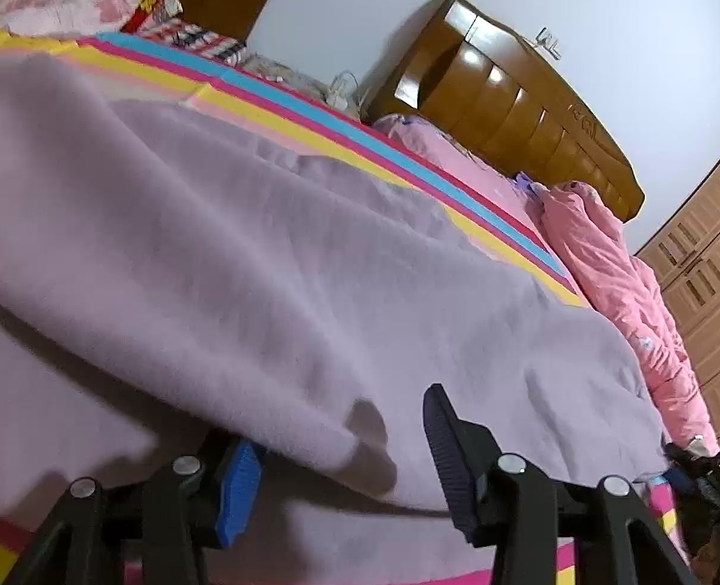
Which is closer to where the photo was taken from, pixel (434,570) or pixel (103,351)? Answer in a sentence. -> I'd say pixel (103,351).
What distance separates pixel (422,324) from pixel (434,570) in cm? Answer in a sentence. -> It comes to 12.6 centimetres.
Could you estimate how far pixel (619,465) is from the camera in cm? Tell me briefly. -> 21.6 centimetres, roughly.
